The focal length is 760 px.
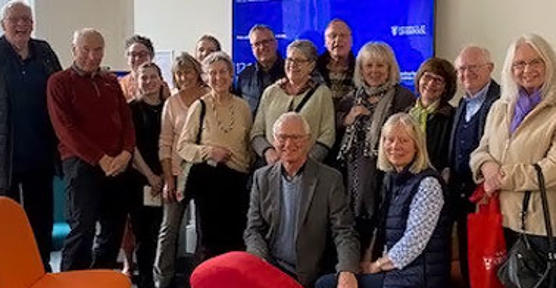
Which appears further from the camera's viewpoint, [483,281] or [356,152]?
[356,152]

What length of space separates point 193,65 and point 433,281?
2144 millimetres

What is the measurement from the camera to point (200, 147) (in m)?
4.08

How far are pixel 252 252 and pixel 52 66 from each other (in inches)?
71.1

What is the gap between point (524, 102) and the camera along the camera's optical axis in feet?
9.76

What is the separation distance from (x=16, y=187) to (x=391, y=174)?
2207 mm

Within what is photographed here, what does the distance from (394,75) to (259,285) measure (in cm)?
194

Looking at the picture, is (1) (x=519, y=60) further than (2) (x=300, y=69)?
No

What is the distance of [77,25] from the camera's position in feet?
22.1

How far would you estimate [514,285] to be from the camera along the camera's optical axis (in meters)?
2.86

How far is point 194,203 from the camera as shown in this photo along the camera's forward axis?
4.20m

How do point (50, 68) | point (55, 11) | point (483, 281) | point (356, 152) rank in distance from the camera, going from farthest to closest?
point (55, 11) → point (50, 68) → point (356, 152) → point (483, 281)

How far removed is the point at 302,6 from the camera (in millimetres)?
5216

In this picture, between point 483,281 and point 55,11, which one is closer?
point 483,281

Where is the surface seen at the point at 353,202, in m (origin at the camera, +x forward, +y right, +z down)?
(3.55, 0.35, 0.27)

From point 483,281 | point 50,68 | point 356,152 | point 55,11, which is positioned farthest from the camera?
point 55,11

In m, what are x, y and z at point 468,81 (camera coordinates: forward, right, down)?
(3.38, 0.84, -0.28)

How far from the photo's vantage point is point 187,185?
4.21m

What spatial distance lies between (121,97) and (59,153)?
46 centimetres

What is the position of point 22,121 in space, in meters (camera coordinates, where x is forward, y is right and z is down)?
(4.13, -1.40, -0.12)

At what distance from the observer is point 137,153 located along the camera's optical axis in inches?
175

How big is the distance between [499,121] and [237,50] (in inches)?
115

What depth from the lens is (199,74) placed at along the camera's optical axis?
4513mm
